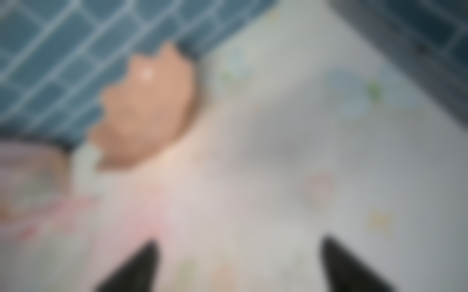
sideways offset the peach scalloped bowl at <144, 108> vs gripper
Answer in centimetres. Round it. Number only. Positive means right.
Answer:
-22
